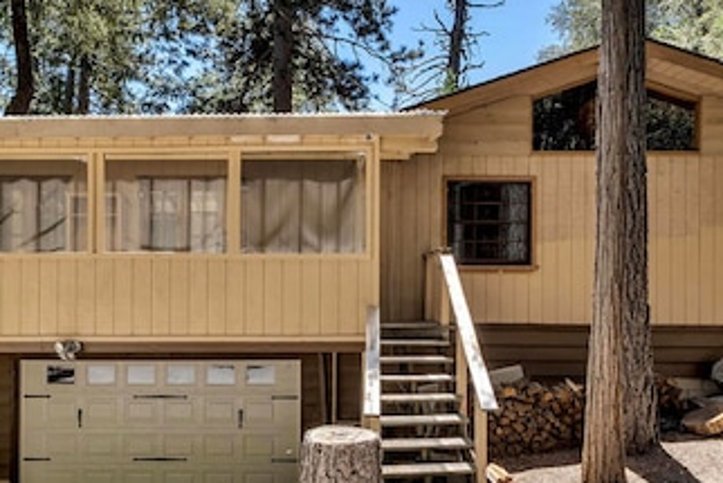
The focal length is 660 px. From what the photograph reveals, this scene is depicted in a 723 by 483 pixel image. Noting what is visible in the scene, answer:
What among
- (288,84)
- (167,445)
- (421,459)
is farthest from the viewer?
(288,84)

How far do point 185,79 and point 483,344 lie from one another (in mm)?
9868

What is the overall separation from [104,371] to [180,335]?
5.43 ft

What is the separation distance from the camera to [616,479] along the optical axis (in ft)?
17.6

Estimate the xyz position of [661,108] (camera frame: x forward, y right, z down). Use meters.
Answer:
(8.63, 3.65, -1.60)

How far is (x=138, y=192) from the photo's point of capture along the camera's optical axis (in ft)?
21.3

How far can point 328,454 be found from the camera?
4150mm

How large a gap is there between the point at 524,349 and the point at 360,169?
3229mm

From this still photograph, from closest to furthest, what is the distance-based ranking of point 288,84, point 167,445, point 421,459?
point 421,459
point 167,445
point 288,84

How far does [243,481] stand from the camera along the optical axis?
7318 mm

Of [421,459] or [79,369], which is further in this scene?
[79,369]

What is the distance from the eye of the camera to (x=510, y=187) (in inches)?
329

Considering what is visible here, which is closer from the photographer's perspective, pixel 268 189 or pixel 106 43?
pixel 268 189

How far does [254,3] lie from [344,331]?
8698 millimetres

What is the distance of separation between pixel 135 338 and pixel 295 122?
2.60 metres

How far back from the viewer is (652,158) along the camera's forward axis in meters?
8.49

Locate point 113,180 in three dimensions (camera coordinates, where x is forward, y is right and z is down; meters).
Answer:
(6.44, -2.48, -0.59)

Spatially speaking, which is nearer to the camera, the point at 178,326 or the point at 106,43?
the point at 178,326

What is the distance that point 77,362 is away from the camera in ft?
24.0

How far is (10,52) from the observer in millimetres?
18377

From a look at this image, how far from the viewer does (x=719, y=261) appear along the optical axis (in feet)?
27.6

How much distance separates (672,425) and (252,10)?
33.5ft

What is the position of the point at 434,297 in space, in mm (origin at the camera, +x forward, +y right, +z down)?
(7756, 822, 671)
